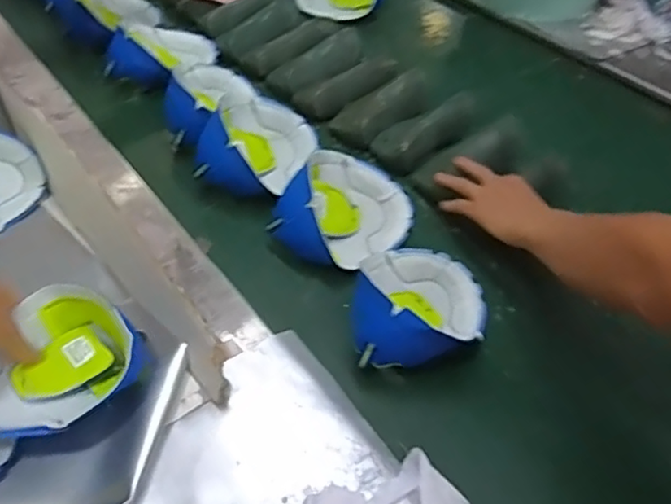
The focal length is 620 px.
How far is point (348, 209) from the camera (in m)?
0.752
